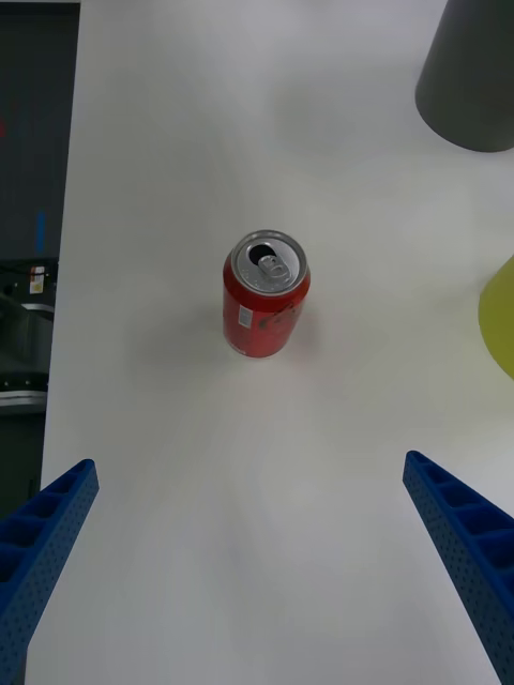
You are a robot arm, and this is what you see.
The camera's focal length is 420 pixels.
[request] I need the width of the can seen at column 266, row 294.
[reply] Probably around 6.2cm.
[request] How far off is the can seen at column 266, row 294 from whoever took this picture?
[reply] The can seen at column 266, row 294 sits about 29.6cm away.
